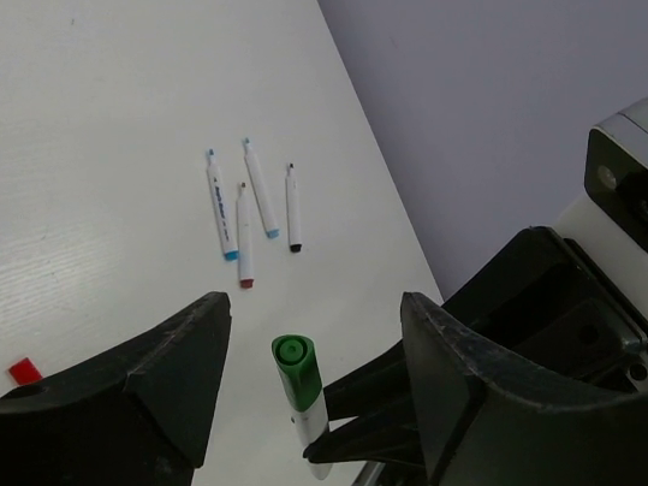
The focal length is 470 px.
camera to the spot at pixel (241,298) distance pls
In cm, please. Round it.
around 44 centimetres

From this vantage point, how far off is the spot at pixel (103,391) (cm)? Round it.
around 7 centimetres

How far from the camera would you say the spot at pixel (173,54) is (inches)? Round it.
around 18 inches

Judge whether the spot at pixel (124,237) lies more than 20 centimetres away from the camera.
yep

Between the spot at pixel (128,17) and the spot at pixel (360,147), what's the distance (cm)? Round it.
around 37 centimetres

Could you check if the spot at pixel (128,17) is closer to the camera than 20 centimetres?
nope

